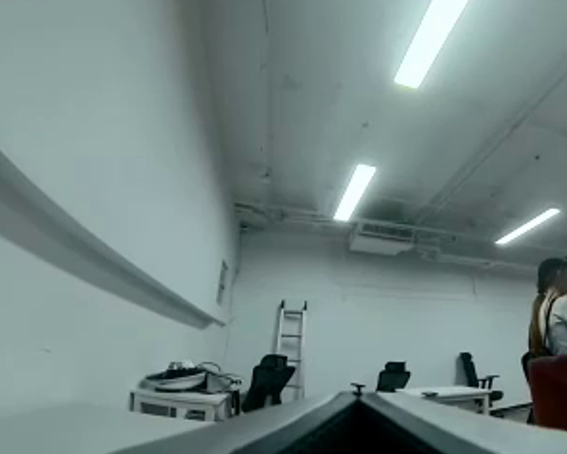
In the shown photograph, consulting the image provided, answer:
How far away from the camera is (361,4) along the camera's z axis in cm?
169.6

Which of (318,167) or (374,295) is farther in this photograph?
(374,295)

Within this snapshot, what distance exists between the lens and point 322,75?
229.2 cm

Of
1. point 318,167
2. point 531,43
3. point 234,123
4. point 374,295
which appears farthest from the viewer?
point 374,295

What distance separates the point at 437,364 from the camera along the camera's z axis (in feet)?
12.37

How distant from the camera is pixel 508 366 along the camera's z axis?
12.162ft

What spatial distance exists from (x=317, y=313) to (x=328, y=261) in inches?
32.81

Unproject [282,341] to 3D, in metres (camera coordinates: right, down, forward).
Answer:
(-0.054, 1.598, 3.884)

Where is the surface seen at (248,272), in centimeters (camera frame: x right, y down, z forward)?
(-53.3, 67.3, 430.0)

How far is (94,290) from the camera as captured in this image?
4.484ft

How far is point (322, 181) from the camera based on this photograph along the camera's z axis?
364.0cm

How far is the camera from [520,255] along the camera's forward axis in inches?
173.85

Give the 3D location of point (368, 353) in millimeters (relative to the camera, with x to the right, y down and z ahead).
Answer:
(1193, 1864, 3847)

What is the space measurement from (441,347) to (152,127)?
15.290 feet

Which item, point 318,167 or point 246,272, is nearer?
point 318,167

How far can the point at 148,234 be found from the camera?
1.62 m

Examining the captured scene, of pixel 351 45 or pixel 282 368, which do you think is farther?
pixel 282 368

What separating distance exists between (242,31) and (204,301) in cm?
233.8

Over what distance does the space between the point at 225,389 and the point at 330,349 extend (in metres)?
2.25

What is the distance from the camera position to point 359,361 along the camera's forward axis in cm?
379.9

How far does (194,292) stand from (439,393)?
2297 mm

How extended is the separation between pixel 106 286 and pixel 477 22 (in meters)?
2.93

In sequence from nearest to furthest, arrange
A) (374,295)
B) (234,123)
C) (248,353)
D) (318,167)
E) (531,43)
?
1. (531,43)
2. (234,123)
3. (318,167)
4. (248,353)
5. (374,295)
